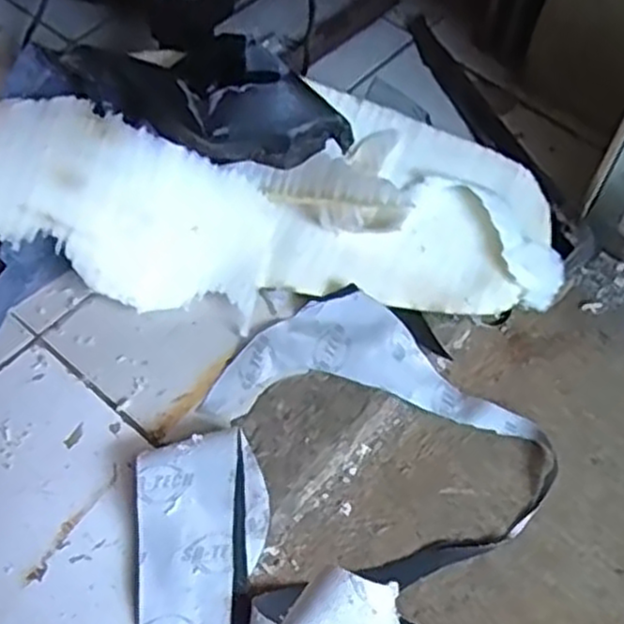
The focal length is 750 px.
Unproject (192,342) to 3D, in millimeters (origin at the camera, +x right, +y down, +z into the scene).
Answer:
(-116, 30, 723)

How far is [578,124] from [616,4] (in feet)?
0.432

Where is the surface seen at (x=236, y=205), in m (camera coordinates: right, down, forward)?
(-0.076, -0.105, 0.771)

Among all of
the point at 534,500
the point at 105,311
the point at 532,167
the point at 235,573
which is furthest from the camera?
the point at 532,167

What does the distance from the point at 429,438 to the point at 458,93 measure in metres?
0.456

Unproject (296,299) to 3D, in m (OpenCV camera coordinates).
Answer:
(-0.015, -0.010, 0.759)

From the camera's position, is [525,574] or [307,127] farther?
[307,127]

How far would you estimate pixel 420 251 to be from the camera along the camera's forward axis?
30.66 inches

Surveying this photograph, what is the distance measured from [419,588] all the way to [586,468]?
198 millimetres

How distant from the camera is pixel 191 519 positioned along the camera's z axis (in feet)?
2.005

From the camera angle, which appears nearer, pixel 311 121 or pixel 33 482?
pixel 33 482

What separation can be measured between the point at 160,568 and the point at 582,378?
441 mm

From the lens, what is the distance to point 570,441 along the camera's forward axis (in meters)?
0.699

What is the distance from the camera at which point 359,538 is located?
25.24 inches

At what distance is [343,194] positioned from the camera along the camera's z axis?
0.735m

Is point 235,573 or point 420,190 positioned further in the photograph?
point 420,190

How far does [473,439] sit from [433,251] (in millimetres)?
197

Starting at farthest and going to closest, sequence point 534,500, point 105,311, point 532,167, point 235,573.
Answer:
point 532,167 > point 105,311 > point 534,500 > point 235,573

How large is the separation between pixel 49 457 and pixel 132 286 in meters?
0.182

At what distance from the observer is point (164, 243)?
28.86 inches

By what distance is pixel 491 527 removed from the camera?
64.9 cm

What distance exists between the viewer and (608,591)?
617mm

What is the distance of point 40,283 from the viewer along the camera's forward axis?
0.742 meters
